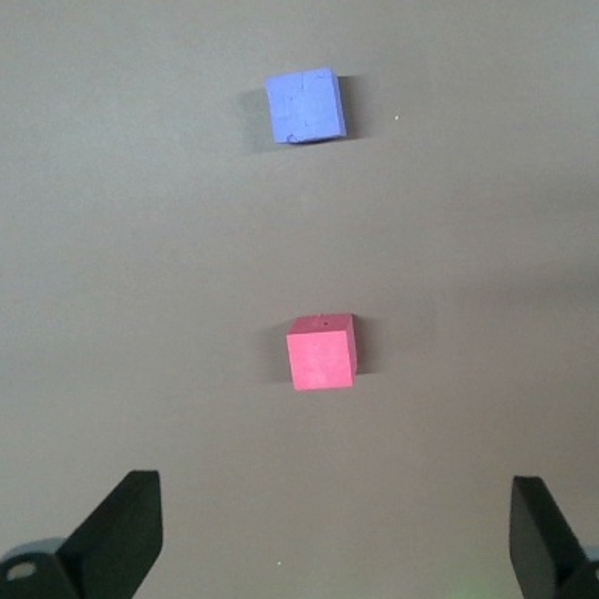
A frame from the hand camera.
- the red cube distance to camera: 586 millimetres
- width across the red cube: 67 millimetres
